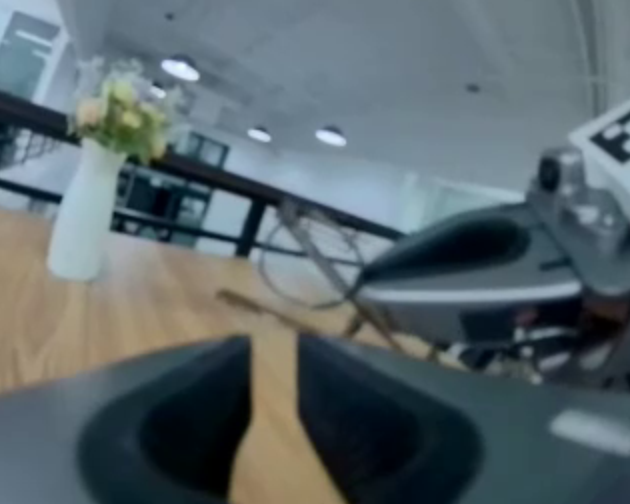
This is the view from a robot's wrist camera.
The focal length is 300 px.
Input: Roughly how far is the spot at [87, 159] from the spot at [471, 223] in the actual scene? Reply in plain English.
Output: Taking depth into account, the spot at [87, 159] and the spot at [471, 223] are 510 mm apart.
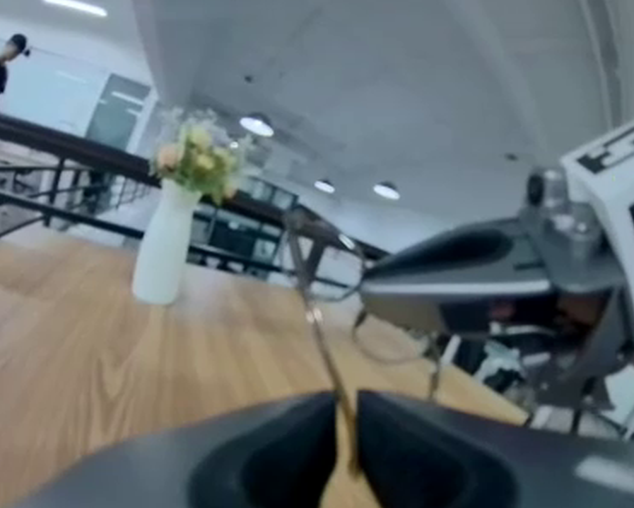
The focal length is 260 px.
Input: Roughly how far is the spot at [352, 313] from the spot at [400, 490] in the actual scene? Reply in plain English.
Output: Taking depth into account, the spot at [352, 313] and the spot at [400, 490] are 843 mm apart.
